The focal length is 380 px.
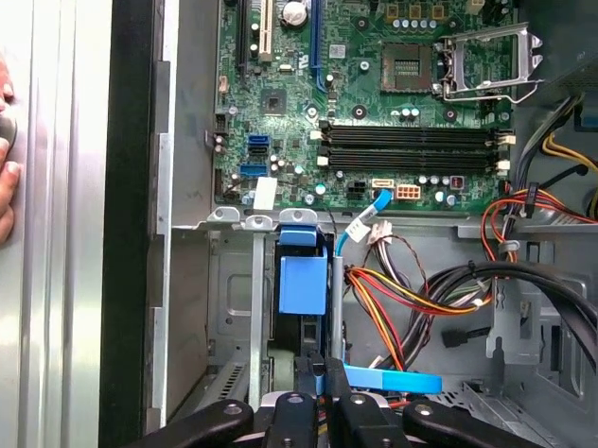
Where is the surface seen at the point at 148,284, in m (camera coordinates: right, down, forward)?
(-0.064, 0.026, 0.158)

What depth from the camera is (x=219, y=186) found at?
12.17 inches

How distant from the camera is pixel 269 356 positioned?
0.174 metres

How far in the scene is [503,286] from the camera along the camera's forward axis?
0.861 ft

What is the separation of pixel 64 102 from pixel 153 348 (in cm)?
28.5

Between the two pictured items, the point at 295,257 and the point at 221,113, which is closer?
the point at 295,257

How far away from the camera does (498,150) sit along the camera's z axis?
29.2cm

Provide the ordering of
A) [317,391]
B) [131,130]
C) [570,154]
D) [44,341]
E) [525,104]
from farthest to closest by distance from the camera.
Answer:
[44,341] > [525,104] > [570,154] > [131,130] > [317,391]

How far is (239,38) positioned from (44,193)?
223 mm

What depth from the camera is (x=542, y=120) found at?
314mm

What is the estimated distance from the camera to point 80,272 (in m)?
0.335

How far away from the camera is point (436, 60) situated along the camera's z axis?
12.17 inches

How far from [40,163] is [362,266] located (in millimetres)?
305

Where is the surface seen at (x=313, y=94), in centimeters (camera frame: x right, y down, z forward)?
(1.2, -10.7, 31.2)

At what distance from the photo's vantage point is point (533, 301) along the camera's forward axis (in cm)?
26.1

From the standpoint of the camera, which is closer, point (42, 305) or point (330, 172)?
point (330, 172)

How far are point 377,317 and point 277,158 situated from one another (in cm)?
14.8
